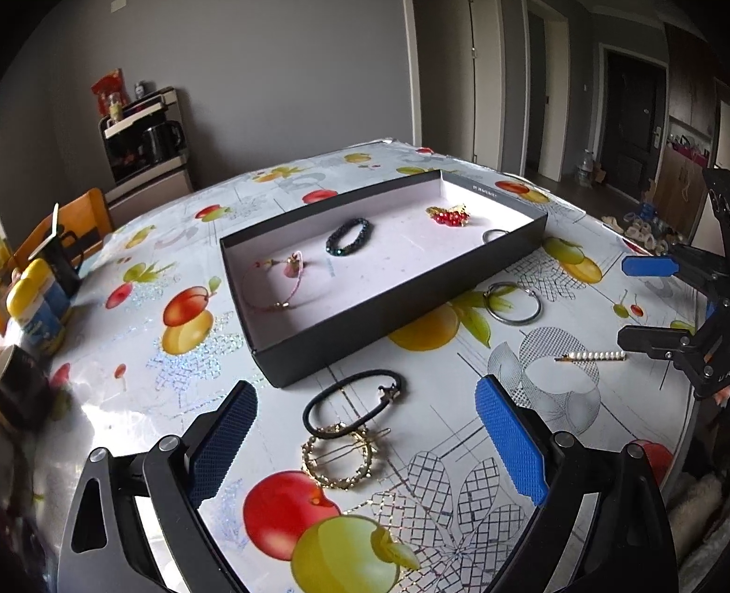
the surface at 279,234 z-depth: 28.9 cm
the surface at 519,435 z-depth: 7.1 cm
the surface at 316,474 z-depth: 12.7 cm
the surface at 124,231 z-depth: 46.4 cm
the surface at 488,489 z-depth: 11.3 cm
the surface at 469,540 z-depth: 9.4 cm
